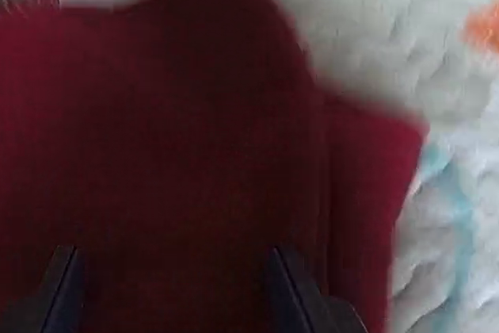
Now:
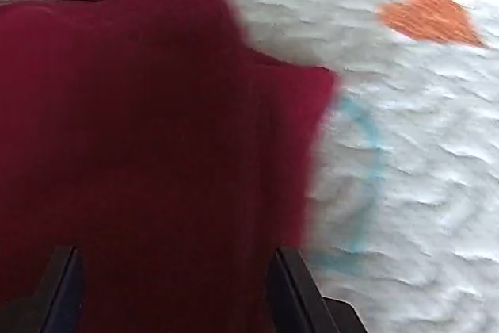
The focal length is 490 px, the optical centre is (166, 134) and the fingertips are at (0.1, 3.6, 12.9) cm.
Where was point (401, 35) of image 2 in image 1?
[488, 60]
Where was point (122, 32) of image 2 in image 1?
[149, 45]
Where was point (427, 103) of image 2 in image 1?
out of view
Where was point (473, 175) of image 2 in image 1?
out of view
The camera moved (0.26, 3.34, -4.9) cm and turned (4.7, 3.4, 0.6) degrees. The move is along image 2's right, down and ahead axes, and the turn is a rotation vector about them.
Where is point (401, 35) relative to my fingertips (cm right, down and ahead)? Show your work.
Same point in image 1: (488, 60)
Lens distortion: significant, but it mostly cancels in the depth
Without the rotation = (488, 60) rotated by (-4.7, -3.4, -0.6) degrees = (445, 100)
Disparity in y = 100 - 35 = 65 px
Pixels from centre = 100 - 134 = -34 px
Depth = (focal length × move down - pixels from centre × move ahead) / disparity = (490 × 3.34 - (-34) × (-4.9)) / 65 = (1636.6 - 166.6) / 65 = 1470 / 65 = 22.6 cm
Right of the camera ≈ 12.0 cm
Down from the camera ≈ -5.1 cm
From the fingertips = (right, down, depth) - fingertips = (12.0, -5.1, 22.6) - (0.1, 3.6, 12.9) = (11.9, -8.7, 9.7) cm
Between the fingers? no
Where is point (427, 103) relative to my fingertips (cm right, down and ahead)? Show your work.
Same point in image 1: out of view, so can't triangulate
Depth ≈ 19.7 cm
Right of the camera ≈ 11.7 cm
Down from the camera ≈ -1.4 cm
From the fingertips = (right, down, depth) - fingertips = (11.7, -1.4, 19.7) - (0.1, 3.6, 12.9) = (11.6, -5.0, 6.8) cm
Between the fingers? no
